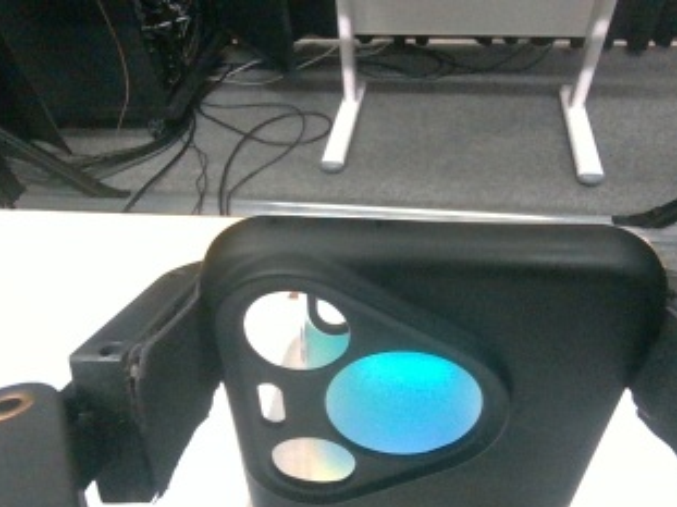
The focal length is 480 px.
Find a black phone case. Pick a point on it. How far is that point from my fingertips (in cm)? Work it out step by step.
Where the fingertips would meet: at (406, 287), depth ~ 11.2 cm
Black phone case: at (432, 381), depth ~ 8.2 cm
Ahead = object depth - fingertip depth = 8.2 - 11.2 = -3.0 cm
Right of the fingertips ~ 0.2 cm
Down from the fingertips ~ 1.5 cm
Straight-line distance = sqrt(ahead**2 + right**2 + down**2) = sqrt((-3.0)**2 + 0.2**2 + 1.5**2) = 3.4 cm
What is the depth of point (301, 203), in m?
1.360
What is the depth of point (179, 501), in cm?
23.4
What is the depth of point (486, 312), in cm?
7.6
